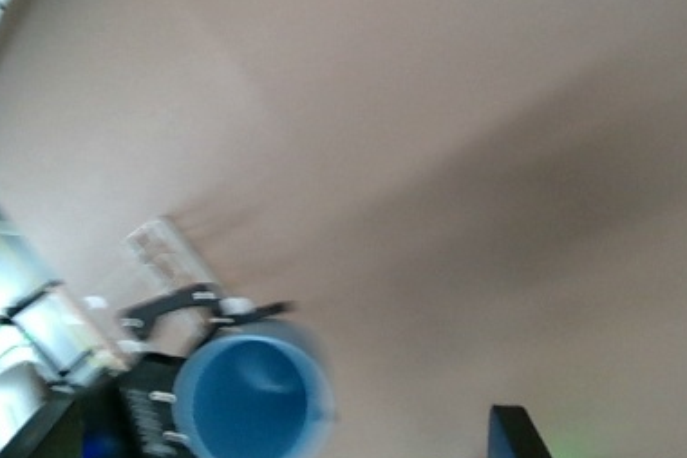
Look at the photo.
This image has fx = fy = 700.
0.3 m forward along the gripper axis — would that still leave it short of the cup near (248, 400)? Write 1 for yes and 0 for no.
0
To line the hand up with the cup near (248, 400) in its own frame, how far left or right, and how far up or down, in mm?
To line the gripper up with the cup near (248, 400) in its own frame, it should move 38 mm to the left and 97 mm down.
